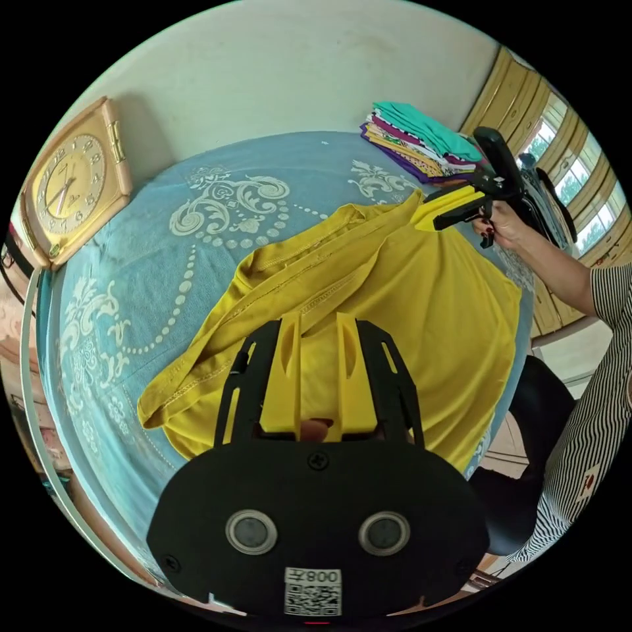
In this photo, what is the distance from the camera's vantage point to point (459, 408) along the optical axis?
21.1 cm

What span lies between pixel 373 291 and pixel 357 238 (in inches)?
4.16

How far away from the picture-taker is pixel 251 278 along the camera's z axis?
24.4 centimetres

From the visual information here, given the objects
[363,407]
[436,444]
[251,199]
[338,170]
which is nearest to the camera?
[363,407]

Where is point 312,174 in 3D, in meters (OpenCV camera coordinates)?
(-0.018, -0.355, 0.367)

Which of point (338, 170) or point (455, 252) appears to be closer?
point (455, 252)

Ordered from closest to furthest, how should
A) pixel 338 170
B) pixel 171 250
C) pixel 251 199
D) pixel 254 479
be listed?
pixel 254 479 < pixel 171 250 < pixel 251 199 < pixel 338 170

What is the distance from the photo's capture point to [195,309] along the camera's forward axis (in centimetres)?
22.4

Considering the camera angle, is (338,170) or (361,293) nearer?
(361,293)

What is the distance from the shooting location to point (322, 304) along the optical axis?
0.240m

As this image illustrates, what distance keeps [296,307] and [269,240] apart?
5.33 inches

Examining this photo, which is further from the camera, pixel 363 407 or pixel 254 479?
pixel 363 407

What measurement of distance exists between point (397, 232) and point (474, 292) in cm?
20.5

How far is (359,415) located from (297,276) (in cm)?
21.4

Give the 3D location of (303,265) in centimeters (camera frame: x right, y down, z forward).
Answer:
(-2.4, -7.9, 25.9)

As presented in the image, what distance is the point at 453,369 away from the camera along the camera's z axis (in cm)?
24.3

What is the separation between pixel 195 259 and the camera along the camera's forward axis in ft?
0.822

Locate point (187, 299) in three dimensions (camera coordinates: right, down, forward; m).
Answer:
(-0.193, -0.031, 0.227)

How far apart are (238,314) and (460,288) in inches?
15.52

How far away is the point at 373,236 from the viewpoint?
30.7 cm

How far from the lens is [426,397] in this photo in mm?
208

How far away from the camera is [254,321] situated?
0.705ft

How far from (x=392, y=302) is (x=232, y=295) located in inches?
8.95
